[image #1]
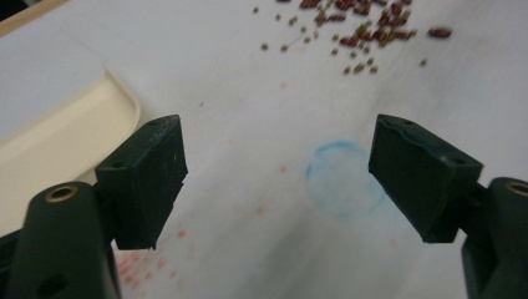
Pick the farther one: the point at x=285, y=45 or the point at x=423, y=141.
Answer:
Of the point at x=285, y=45 and the point at x=423, y=141, the more distant from the viewpoint is the point at x=285, y=45.
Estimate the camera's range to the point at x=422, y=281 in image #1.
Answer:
The distance from the camera to the point at x=422, y=281 in image #1 comes out to 0.125 meters.
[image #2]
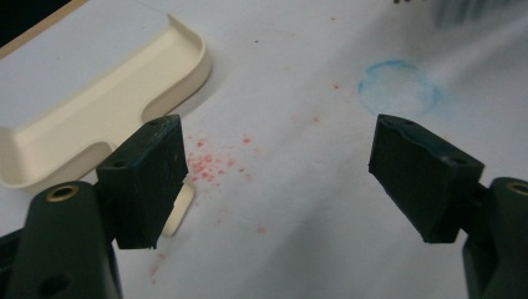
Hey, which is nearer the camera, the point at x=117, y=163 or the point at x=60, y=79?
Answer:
Of the two, the point at x=117, y=163 and the point at x=60, y=79, the one nearest the camera is the point at x=117, y=163.
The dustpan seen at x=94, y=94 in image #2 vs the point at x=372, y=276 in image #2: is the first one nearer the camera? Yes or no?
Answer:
no
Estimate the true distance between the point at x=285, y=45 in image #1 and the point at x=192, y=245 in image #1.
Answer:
The 3D distance between the point at x=285, y=45 in image #1 and the point at x=192, y=245 in image #1 comes to 0.173 meters.
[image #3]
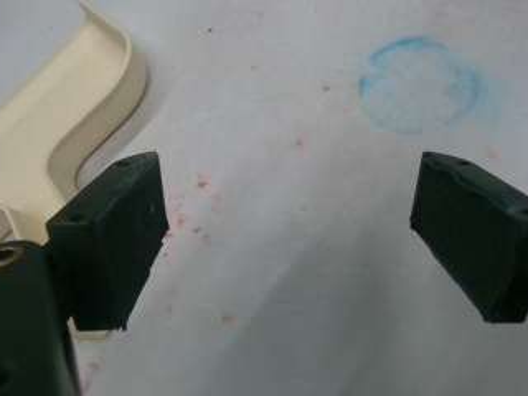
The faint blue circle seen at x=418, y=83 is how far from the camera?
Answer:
By my estimate, the faint blue circle seen at x=418, y=83 is 0.145 meters from the camera.
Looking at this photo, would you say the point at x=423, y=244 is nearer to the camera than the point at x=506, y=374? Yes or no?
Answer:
no
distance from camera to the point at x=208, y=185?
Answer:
The point at x=208, y=185 appears at a camera distance of 0.157 meters.
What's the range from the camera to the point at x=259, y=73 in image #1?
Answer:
The image puts the point at x=259, y=73 in image #1 at a depth of 0.214 meters.
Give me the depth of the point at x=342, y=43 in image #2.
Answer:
The z-distance from the camera to the point at x=342, y=43 in image #2 is 0.199 meters.
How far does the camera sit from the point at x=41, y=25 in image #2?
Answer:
The distance between the lens and the point at x=41, y=25 in image #2 is 0.384 meters.
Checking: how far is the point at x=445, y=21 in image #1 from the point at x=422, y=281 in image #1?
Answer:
The 3D distance between the point at x=445, y=21 in image #1 and the point at x=422, y=281 in image #1 comes to 0.207 meters.
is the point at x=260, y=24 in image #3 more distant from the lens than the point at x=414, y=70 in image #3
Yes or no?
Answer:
yes
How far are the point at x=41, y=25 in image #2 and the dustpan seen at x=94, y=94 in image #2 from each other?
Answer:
distance from the point at x=41, y=25 in image #2 to the dustpan seen at x=94, y=94 in image #2 is roughly 0.257 meters
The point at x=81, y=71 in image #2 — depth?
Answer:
By my estimate, the point at x=81, y=71 in image #2 is 0.264 meters from the camera.
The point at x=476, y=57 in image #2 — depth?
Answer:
The depth at the point at x=476, y=57 in image #2 is 0.165 meters.
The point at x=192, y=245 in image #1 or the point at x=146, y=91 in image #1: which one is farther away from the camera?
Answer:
Of the two, the point at x=192, y=245 in image #1 and the point at x=146, y=91 in image #1, the farther is the point at x=146, y=91 in image #1.
